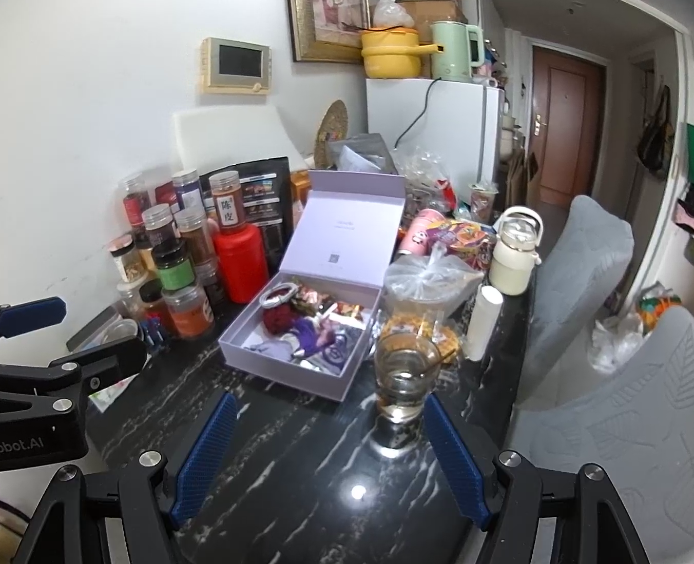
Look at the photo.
Prompt: Which one is less deep in the scene, the spot at pixel x=572, y=194 or the spot at pixel x=378, y=100?
Response: The nearer one is the spot at pixel x=378, y=100.

Prompt: Q: distance between the spot at pixel x=541, y=363 and the spot at pixel x=418, y=539?
Response: Roughly 22.6 inches.

Prompt: For this image, determine the depth of the spot at pixel x=428, y=523.
Response: Close to 11.5 inches.

Prompt: How far from the camera would you say the spot at pixel x=499, y=351 is?
Response: 20.5 inches.

Prompt: Is the spot at pixel x=418, y=539 further away from the camera than the spot at pixel x=541, y=363?
Response: no

Prompt: Using depth, how far is the spot at pixel x=382, y=360 from the spot at pixel x=378, y=100?
Response: Just about 41.7 inches.

Prompt: I'd like the distance from the camera to the spot at pixel x=382, y=360.
Response: Depth: 15.6 inches.

